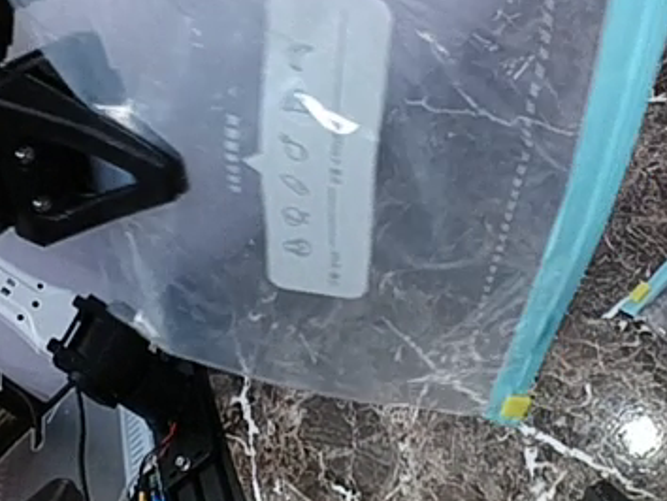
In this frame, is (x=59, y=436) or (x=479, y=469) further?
(x=59, y=436)

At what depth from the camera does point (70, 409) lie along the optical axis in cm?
77.8

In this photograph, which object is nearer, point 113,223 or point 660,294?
point 113,223

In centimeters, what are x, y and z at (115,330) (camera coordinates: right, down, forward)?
(-19.3, 7.3, 55.1)

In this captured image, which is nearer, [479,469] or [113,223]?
[113,223]

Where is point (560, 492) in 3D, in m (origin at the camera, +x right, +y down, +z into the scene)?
(0.133, 0.144, 0.348)

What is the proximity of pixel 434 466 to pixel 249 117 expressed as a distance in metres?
0.314

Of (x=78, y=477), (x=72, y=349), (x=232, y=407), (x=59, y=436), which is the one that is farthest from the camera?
(x=59, y=436)

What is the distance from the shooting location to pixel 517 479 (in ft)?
1.221

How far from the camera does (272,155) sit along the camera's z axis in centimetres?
18.5

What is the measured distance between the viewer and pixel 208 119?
7.23 inches

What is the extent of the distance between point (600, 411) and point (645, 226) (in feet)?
0.457

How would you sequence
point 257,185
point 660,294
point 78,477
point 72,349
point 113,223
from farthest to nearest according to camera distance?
point 78,477 → point 72,349 → point 660,294 → point 113,223 → point 257,185

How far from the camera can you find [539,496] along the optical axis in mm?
356

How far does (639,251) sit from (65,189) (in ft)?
1.195

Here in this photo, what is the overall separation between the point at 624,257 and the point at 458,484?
19.0cm

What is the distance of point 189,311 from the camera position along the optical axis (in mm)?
240

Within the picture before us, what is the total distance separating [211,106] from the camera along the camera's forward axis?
0.181 meters

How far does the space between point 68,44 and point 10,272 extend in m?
0.413

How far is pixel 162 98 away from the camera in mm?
185

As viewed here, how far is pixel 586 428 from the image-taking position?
36.3 centimetres

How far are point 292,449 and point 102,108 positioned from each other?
37.4 cm

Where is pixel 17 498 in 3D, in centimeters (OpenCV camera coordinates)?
(-40.2, 32.5, 72.5)
